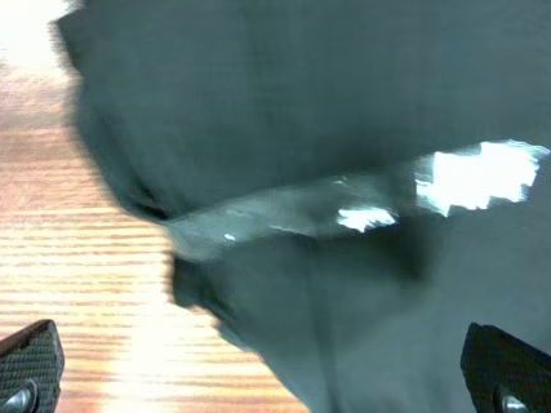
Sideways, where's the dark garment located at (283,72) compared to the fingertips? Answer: My estimate is 2 mm to the right.
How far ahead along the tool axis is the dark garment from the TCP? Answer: The dark garment: 5 mm.
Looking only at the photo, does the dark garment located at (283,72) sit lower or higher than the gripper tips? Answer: The dark garment located at (283,72) is higher in the photo.
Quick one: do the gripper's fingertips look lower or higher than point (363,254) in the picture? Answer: In the picture, the gripper's fingertips appear lower than point (363,254).
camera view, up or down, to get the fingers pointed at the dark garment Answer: Up in the wrist-cam view.
